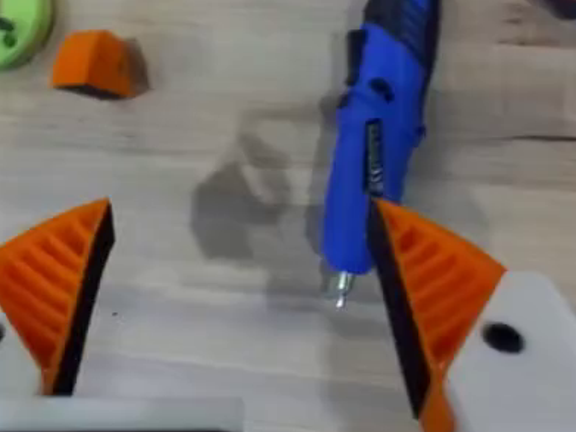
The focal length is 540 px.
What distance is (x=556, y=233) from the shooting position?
375mm

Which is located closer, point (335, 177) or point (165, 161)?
point (335, 177)

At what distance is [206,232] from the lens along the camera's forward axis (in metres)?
0.37

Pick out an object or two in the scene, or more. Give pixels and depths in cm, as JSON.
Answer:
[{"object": "screwdriver", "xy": [380, 98], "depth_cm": 32.3}]

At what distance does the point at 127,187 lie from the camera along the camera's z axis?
1.210 feet

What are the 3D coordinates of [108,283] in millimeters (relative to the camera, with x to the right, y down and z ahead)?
(-129, 49, 378)

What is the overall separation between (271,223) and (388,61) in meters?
0.13

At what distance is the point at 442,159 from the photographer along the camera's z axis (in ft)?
1.21

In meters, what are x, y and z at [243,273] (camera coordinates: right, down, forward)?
(-0.031, 0.040, 0.378)

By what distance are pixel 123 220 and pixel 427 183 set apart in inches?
8.30

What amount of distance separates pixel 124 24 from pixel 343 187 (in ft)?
0.61

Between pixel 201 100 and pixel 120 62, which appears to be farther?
pixel 201 100

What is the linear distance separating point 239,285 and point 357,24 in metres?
0.19

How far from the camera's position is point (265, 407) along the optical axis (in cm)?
39.2

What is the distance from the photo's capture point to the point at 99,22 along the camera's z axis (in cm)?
35.3

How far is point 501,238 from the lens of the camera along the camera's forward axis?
0.38 meters

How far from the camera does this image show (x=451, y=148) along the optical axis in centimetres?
36.7

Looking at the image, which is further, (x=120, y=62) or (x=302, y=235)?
(x=302, y=235)
